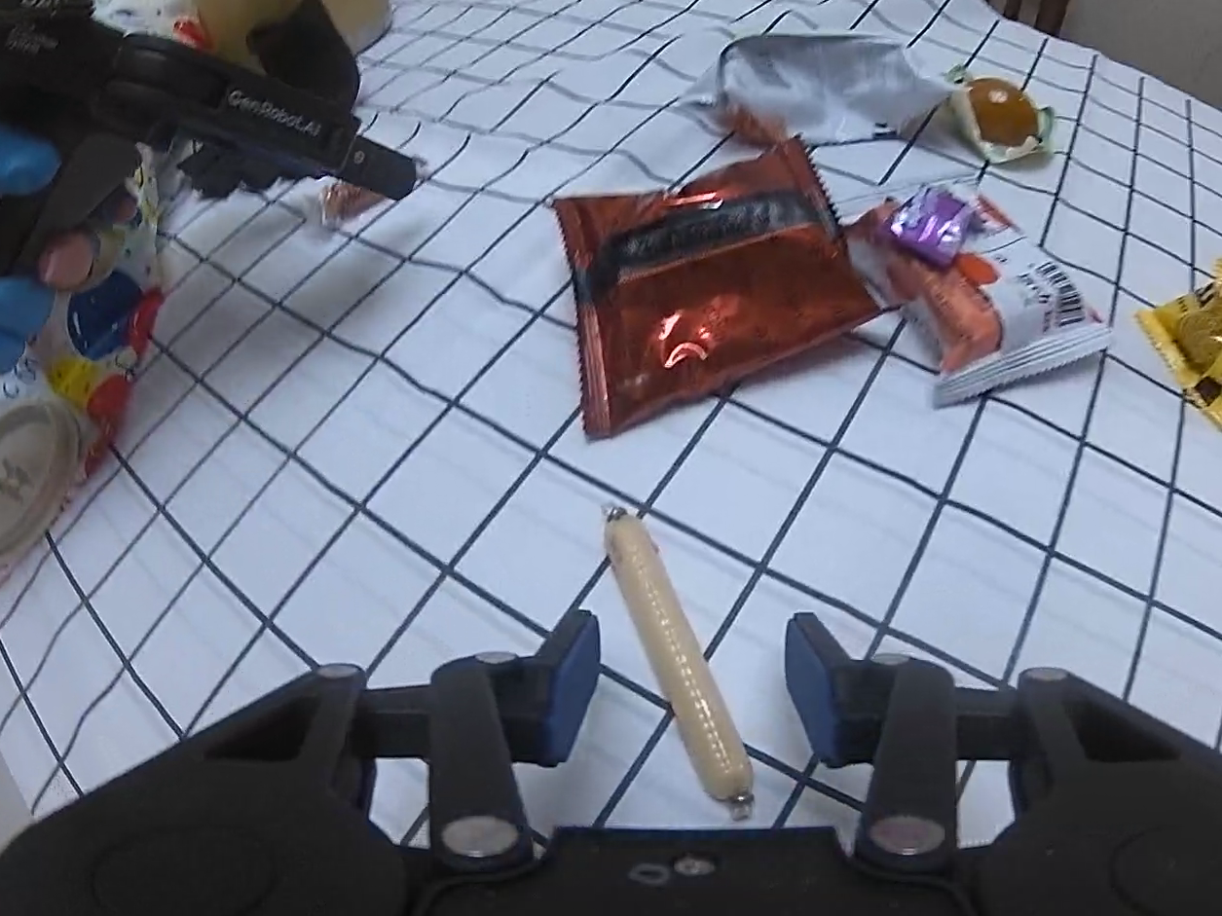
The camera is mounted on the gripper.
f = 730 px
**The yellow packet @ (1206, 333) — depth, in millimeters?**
225 millimeters

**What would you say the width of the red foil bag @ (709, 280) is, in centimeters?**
9.2 centimeters

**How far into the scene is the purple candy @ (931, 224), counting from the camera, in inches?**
9.1 inches

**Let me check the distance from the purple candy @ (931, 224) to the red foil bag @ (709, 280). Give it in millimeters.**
82 millimeters

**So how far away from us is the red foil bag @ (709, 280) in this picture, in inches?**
8.6 inches

